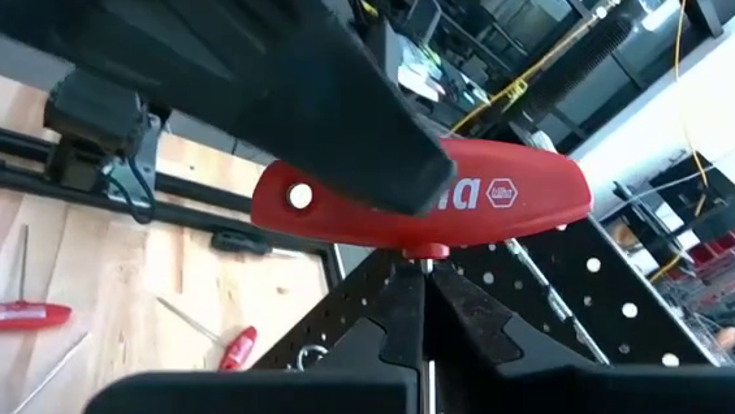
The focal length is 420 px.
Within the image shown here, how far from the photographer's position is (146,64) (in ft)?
0.244

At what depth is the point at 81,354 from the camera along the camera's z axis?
424 millimetres

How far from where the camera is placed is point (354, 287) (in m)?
0.310

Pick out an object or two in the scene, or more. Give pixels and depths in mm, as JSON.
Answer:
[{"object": "red T-handled key", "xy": [401, 227], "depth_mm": 97}]

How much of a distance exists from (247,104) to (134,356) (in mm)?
472

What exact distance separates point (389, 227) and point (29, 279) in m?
0.497

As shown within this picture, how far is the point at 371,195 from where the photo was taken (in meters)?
0.077

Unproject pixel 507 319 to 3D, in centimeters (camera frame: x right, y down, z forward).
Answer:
(2.4, 1.9, 7.1)

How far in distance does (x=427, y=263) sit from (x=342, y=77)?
4.9 cm

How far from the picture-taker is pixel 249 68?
75 mm

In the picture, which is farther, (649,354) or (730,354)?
(730,354)

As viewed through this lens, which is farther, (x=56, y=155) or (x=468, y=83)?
(x=468, y=83)

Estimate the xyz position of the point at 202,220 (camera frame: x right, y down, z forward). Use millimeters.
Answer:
(-236, 20, 612)

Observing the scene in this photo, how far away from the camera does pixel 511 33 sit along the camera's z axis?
375.8cm

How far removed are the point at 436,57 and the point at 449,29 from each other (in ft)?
4.341

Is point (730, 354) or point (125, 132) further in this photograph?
point (730, 354)

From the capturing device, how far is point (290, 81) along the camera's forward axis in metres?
0.074

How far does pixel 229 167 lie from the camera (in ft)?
2.438
